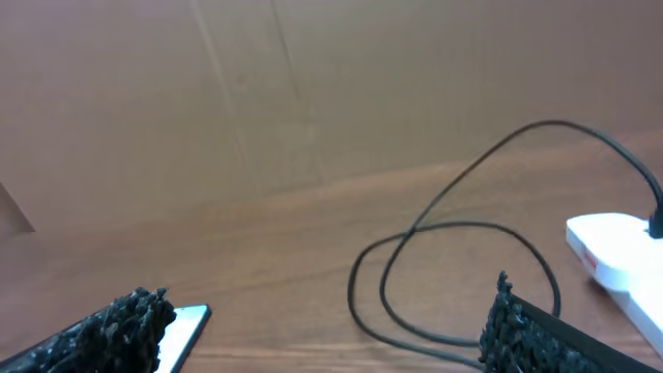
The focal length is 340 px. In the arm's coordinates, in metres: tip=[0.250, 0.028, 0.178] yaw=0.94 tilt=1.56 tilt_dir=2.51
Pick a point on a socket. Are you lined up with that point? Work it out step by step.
Socket: at (616, 255)
Going straight down, the gripper lands: below the picture
Gap right in the picture: about 0.191 m
Gap up in the picture: about 0.138 m
Picture right, in the arm's axes = (cos(yaw), sin(yaw)) = (cos(0.94), sin(0.94)) = (0.590, 0.808)
Picture up, in the arm's axes = (-sin(yaw), cos(yaw)) = (-0.808, 0.590)
Move = gap right * picture right + gap up * picture up = 0.191 * (0.590, 0.808) + 0.138 * (-0.808, 0.590) = (0.001, 0.236) m
New position = tip + move = (0.250, 0.028) + (0.001, 0.236) = (0.251, 0.264) m
Length of the move = sqrt(0.001^2 + 0.236^2) = 0.236 m
Lined up (within 0.02 m)? 0.236 >= 0.02, so no
